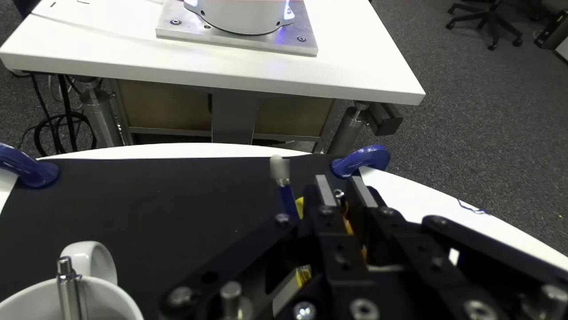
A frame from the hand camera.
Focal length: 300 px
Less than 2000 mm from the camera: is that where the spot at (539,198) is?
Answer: yes
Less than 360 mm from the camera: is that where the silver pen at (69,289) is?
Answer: yes
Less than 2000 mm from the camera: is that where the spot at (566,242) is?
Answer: yes
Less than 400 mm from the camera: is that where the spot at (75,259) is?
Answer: yes
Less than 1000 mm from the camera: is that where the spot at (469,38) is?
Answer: no
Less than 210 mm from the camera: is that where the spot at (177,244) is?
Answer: no
